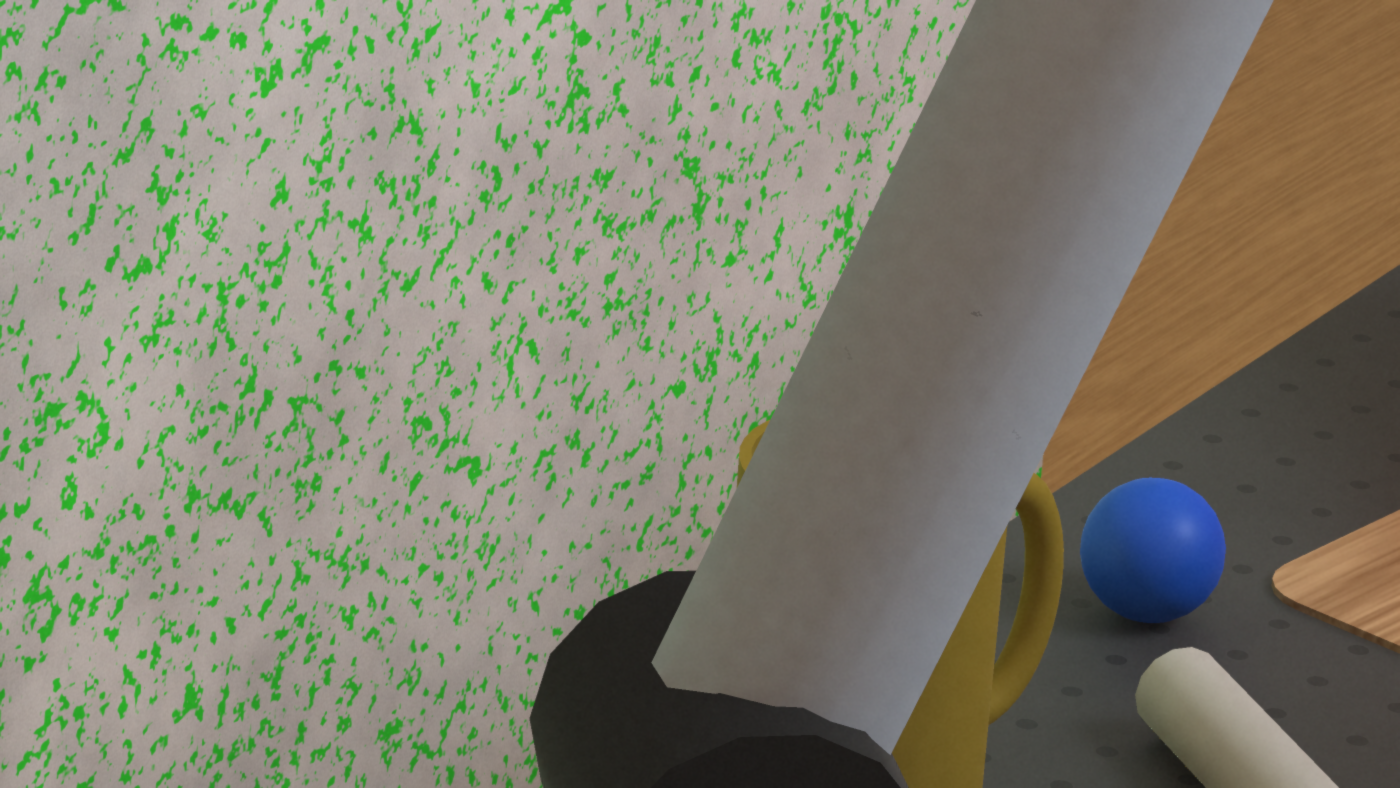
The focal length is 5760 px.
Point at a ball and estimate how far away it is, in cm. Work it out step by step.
Location: (1152, 550)
Edges: (1080, 550), (1225, 550)
Apparent span = 1225 - 1080 = 145 px
Physical span: about 3.9 cm
Depth = focal length * physical span / apparent span = 5760 * 3.9 / 145 = 154.9 cm
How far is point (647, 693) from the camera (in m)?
1.135
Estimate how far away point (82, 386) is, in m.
1.560
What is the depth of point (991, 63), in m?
1.089
